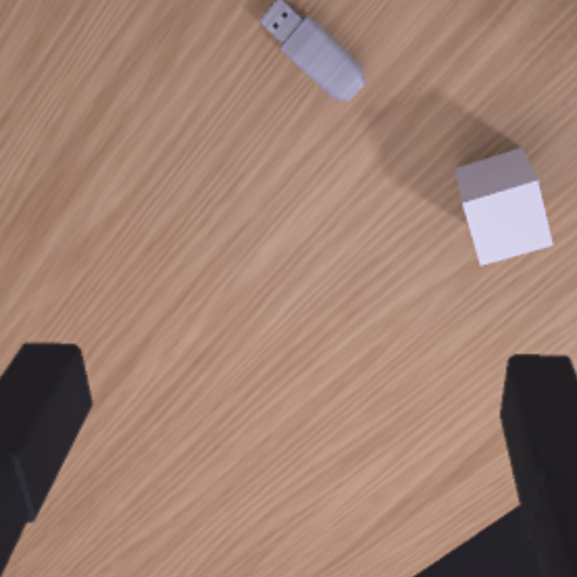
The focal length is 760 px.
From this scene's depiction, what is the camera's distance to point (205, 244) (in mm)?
348

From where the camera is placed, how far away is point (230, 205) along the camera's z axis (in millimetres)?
337

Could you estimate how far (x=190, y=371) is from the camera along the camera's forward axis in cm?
38.5

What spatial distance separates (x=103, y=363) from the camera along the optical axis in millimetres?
388

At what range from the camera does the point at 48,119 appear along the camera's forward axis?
0.33m

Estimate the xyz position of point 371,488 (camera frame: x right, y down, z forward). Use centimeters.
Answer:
(4.6, 11.1, 41.3)

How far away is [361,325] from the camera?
36.1 cm

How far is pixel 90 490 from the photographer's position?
17.11 inches

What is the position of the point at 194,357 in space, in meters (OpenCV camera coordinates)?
(-0.047, 0.035, 0.380)

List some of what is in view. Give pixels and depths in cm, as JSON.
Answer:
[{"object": "plug", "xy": [313, 51], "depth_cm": 29.2}, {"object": "block", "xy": [503, 207], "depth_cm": 28.5}]

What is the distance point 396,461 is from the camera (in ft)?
1.32
